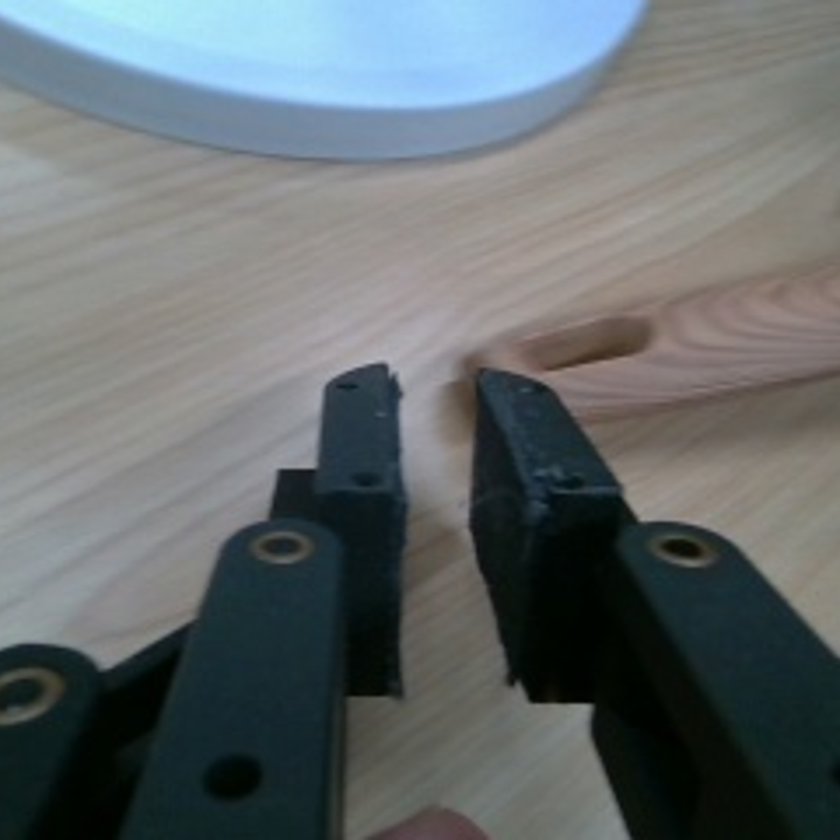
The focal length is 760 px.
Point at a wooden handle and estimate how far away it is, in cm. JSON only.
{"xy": [792, 327], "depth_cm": 12.1}
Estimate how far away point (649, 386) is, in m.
0.117
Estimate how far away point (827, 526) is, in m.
0.132
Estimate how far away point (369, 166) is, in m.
0.142
